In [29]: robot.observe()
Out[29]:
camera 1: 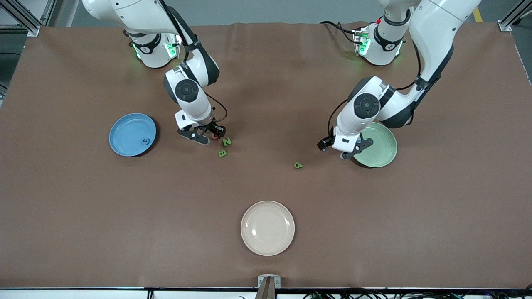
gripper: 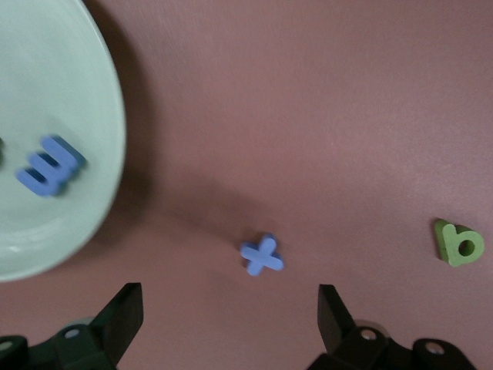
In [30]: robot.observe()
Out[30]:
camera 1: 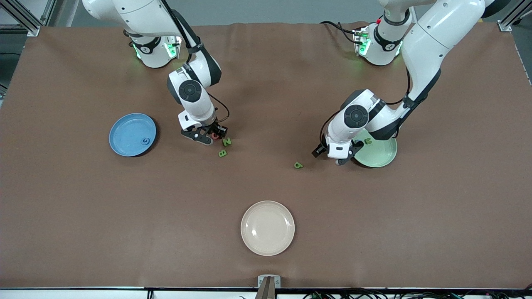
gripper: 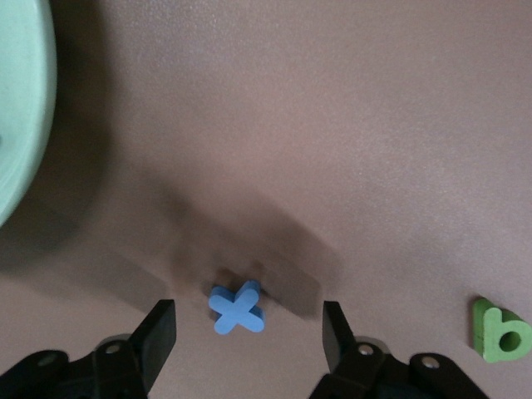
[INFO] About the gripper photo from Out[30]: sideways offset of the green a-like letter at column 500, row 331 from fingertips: Right: 12.3 cm
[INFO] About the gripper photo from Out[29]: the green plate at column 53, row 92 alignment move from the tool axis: Left: 10.4 cm, up: 11.7 cm
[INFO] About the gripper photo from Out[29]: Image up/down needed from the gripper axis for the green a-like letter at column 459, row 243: Up
